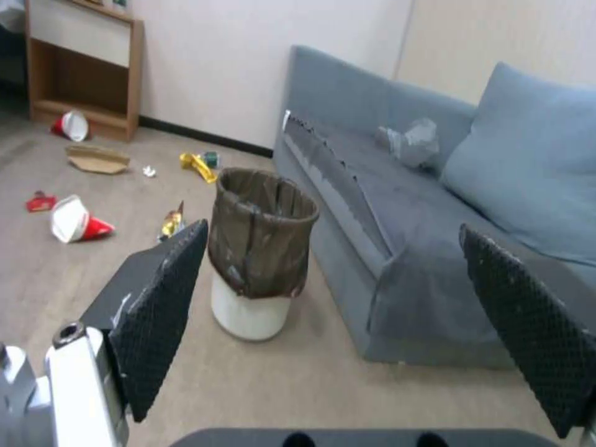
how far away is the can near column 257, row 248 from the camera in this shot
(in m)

0.640 metres

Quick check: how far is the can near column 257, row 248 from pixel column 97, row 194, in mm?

738 millimetres

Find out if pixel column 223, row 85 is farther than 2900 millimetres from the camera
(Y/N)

N

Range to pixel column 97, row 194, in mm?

1043 millimetres

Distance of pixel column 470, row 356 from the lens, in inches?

34.5 inches

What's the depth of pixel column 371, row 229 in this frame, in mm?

768 millimetres

